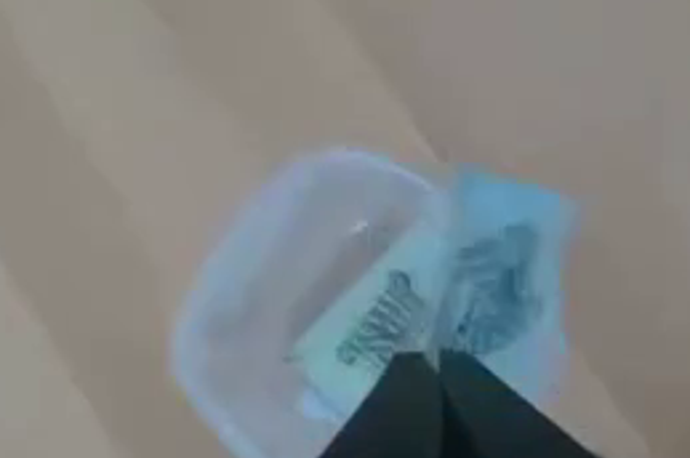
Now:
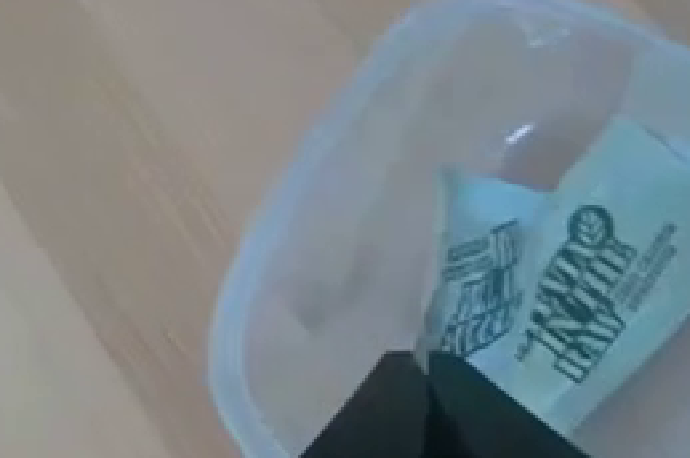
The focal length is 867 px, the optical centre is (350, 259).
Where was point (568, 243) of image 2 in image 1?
[384, 294]
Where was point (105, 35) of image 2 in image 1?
[78, 129]
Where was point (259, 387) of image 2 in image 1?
[177, 382]
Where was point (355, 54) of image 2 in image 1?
[260, 161]
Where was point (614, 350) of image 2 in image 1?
hidden
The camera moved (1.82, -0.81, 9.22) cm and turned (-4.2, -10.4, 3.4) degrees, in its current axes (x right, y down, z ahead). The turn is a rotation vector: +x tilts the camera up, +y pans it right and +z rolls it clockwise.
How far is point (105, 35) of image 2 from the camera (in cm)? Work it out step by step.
Match in image 1: (78, 129)
Lens distortion: small
Corrected for the turn = (78, 129) rotated by (4.2, 10.4, -3.4) degrees = (232, 81)
Shift in x = 232 - 105 = 127 px
Pixels from centre = 232 - 350 = -118 px
Depth = (focal length * move right - pixels from centre * move ahead) / shift = (867 * 1.82 - (-118) * 9.22) / 127 = (1577.94 - (-1087.96)) / 127 = 2665.9 / 127 = 21.0 cm
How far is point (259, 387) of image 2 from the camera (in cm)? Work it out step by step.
Match in image 1: (177, 382)
Lens distortion: small
Corrected for the turn = (177, 382) rotated by (4.2, 10.4, -3.4) degrees = (343, 321)
Shift in x = 343 - 259 = 84 px
Pixels from centre = 343 - 350 = -7 px
Depth = (focal length * move right - pixels from centre * move ahead) / shift = (867 * 1.82 - (-7) * 9.22) / 84 = (1577.94 - (-64.54)) / 84 = 1642.48 / 84 = 19.6 cm
